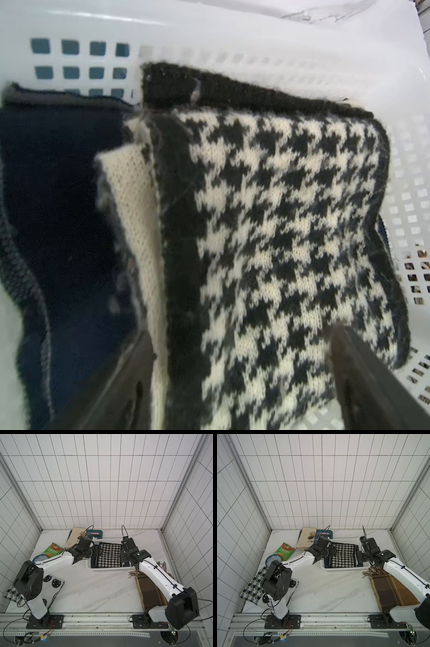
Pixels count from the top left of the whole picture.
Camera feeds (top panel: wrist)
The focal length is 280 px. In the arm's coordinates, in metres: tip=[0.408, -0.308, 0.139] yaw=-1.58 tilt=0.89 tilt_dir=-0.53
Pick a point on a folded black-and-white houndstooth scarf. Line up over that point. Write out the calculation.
Folded black-and-white houndstooth scarf: pixel (276, 209)
Spot straight below the gripper: (190, 320)
Offset right in the image ≈ 0.056 m
Offset up in the image ≈ 0.050 m
Image right, in the arm's axes = (cos(yaw), sin(yaw)) = (cos(-1.58), sin(-1.58)) = (-0.009, -1.000)
Image up, in the arm's axes = (-sin(yaw), cos(yaw)) = (1.000, -0.009)
Move = offset right × image right + offset up × image up = 0.056 × (-0.009, -1.000) + 0.050 × (1.000, -0.009) = (0.049, -0.056) m
New position = tip + move = (0.408, -0.308) + (0.049, -0.056) = (0.457, -0.364) m
Distance to move = √(0.049² + (-0.056)²) = 0.074 m
Lined up already (within 0.02 m)? 0.074 ≥ 0.02, so no
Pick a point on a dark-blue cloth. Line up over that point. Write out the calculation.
Dark-blue cloth: pixel (61, 186)
Spot straight below the gripper: (190, 320)
Offset right in the image ≈ -0.054 m
Offset up in the image ≈ 0.056 m
Image right, in the arm's axes = (cos(yaw), sin(yaw)) = (cos(-1.58), sin(-1.58)) = (-0.009, -1.000)
Image up, in the arm's axes = (-sin(yaw), cos(yaw)) = (1.000, -0.009)
Move = offset right × image right + offset up × image up = -0.054 × (-0.009, -1.000) + 0.056 × (1.000, -0.009) = (0.056, 0.053) m
New position = tip + move = (0.408, -0.308) + (0.056, 0.053) = (0.464, -0.255) m
Distance to move = √(0.056² + 0.053²) = 0.077 m
Lined up already (within 0.02 m)? 0.077 ≥ 0.02, so no
